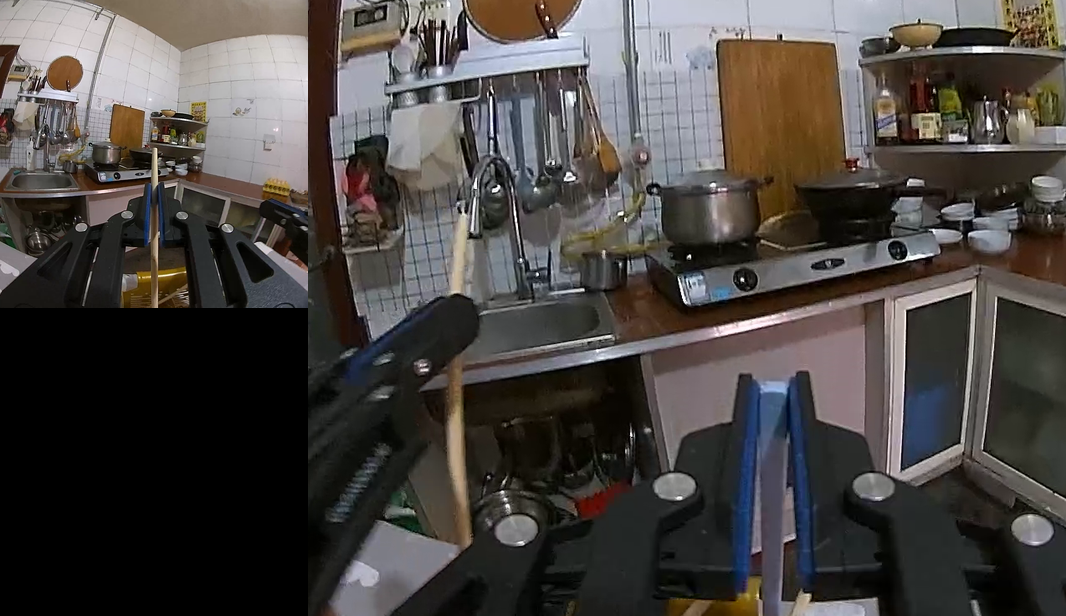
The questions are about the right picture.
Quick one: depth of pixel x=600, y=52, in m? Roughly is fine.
I'd estimate 1.37 m.
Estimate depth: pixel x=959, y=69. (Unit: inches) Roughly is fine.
58 in.
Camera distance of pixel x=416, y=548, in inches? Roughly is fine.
Maybe 18 in.
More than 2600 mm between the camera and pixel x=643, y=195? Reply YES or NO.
NO
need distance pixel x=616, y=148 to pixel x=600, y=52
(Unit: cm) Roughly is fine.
~29 cm
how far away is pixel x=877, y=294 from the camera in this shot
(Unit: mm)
Approximately 1144 mm.
